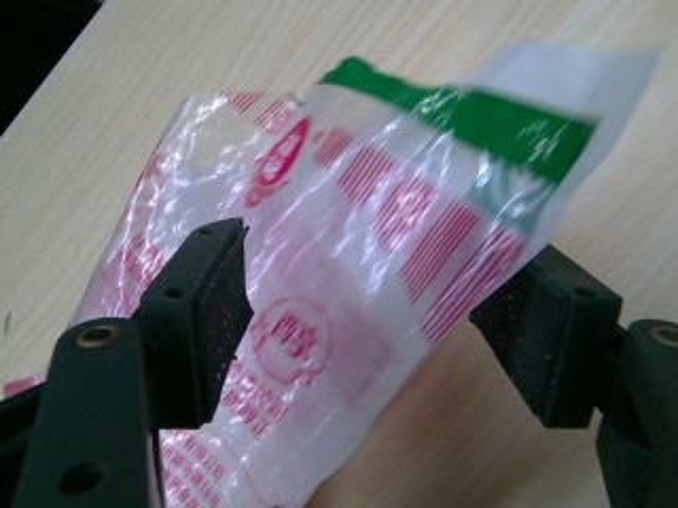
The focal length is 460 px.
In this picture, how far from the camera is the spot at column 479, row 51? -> Around 173 mm
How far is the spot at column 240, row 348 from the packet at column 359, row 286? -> Around 33 mm
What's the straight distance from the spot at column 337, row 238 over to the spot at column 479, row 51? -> Around 111 mm
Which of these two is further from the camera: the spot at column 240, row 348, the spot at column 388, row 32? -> The spot at column 388, row 32
